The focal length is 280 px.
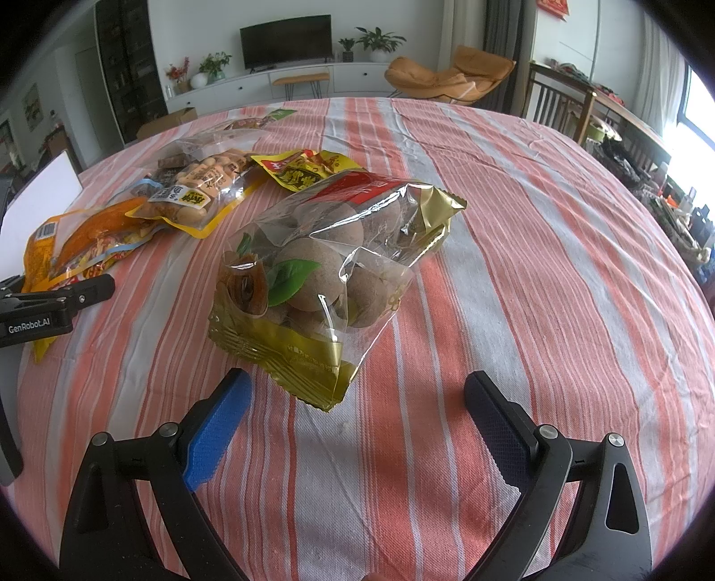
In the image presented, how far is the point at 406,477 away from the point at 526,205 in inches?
8.08

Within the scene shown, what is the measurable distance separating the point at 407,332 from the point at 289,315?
0.058 metres

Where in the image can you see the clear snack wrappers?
(357, 250)

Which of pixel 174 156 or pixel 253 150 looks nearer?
pixel 174 156

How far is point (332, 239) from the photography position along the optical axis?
0.086 metres

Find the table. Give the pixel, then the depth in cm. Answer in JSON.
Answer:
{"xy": [536, 232], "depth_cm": 15.9}

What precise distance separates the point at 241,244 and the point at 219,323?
31mm

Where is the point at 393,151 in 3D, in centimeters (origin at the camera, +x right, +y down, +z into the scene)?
(3.6, -13.2, 22.8)

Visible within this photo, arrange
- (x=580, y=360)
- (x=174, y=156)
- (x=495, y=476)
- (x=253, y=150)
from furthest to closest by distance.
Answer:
1. (x=253, y=150)
2. (x=174, y=156)
3. (x=580, y=360)
4. (x=495, y=476)

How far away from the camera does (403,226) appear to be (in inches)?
4.35

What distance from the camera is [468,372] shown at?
0.105 metres

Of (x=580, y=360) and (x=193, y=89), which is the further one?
(x=193, y=89)

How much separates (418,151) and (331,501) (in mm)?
268

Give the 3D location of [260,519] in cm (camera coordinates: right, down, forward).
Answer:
(-3.3, 8.0, 6.9)

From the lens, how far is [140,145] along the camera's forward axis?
36.3 cm

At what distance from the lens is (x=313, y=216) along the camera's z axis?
9.3 cm

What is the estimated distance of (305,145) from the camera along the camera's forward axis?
9.63 inches

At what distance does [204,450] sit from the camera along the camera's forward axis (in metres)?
0.060

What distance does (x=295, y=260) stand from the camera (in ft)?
0.262
